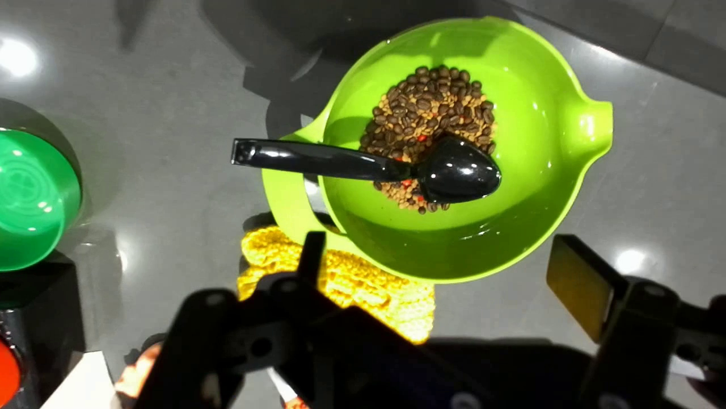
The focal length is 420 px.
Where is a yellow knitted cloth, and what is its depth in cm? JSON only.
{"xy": [356, 284], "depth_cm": 35.8}
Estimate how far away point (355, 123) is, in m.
0.355
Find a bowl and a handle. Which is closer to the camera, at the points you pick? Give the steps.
Bowl: pixel (38, 179), depth ≈ 36.3 cm
Handle: pixel (283, 155), depth ≈ 26.5 cm
Compare the depths: 26.5 < 36.3
Answer: handle
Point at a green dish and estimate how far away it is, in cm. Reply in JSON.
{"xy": [452, 246], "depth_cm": 37.9}
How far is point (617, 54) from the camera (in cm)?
36.4
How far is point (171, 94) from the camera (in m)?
0.352
